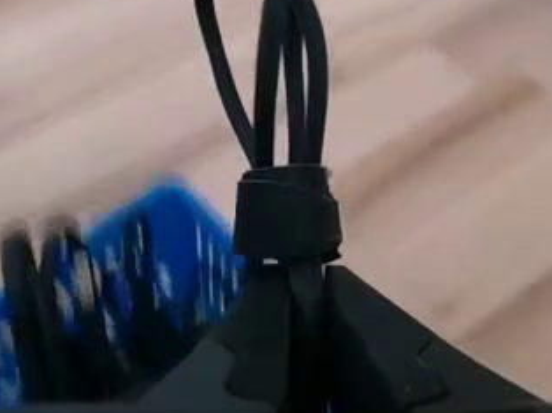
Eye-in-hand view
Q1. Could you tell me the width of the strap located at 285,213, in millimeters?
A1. 18 mm

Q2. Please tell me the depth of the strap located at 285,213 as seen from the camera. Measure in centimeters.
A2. 9.8 cm

